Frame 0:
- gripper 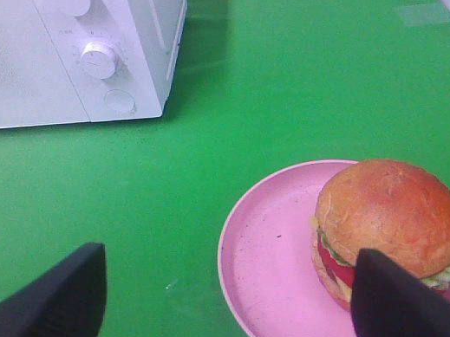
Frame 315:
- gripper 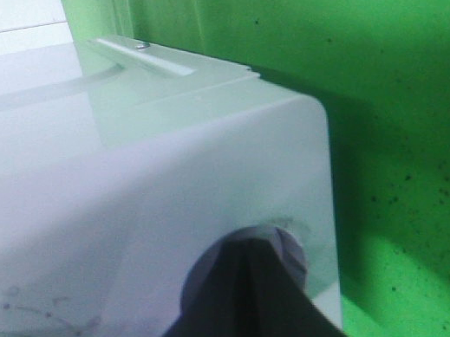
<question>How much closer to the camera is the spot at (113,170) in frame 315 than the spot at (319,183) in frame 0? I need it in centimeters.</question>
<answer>35.3 cm</answer>
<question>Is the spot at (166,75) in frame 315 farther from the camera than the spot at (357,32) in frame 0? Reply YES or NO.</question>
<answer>NO</answer>
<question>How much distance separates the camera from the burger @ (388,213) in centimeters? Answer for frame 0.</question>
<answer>29.6 cm</answer>
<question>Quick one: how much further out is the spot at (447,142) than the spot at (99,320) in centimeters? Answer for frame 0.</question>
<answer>35.8 cm</answer>
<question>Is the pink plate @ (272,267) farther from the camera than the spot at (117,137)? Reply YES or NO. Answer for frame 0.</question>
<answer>NO</answer>
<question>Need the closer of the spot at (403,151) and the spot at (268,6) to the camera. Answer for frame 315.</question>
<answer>the spot at (403,151)</answer>
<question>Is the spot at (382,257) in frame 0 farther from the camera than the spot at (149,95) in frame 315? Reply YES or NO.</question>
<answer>NO</answer>
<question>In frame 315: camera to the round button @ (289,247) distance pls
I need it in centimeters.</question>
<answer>11.0 cm</answer>
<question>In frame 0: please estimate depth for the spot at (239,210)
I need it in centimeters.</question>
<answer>41.4 cm</answer>
